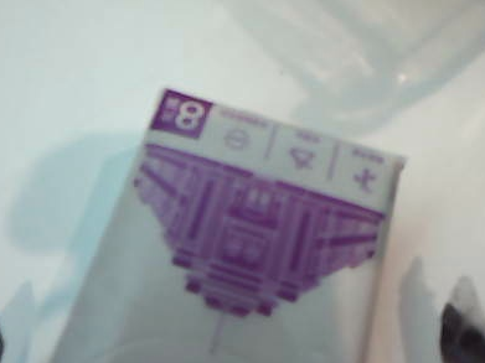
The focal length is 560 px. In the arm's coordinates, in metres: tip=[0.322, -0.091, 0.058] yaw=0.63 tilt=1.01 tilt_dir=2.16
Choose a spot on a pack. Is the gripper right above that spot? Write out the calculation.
Pack: at (238, 270)
Spot straight below the gripper: (218, 326)
Offset right in the image ≈ 0.003 m
Offset up in the image ≈ 0.009 m
Image right, in the arm's axes = (cos(yaw), sin(yaw)) = (cos(0.63), sin(0.63)) = (0.808, 0.589)
Image up, in the arm's axes = (-sin(yaw), cos(yaw)) = (-0.589, 0.808)
Move = offset right * image right + offset up * image up = 0.003 * (0.808, 0.589) + 0.009 * (-0.589, 0.808) = (-0.003, 0.009) m
New position = tip + move = (0.322, -0.091) + (-0.003, 0.009) = (0.319, -0.082) m
Distance to move = sqrt((-0.003)^2 + 0.009^2) = 0.009 m
Lined up (within 0.02 m)? 0.009 < 0.02, so yes
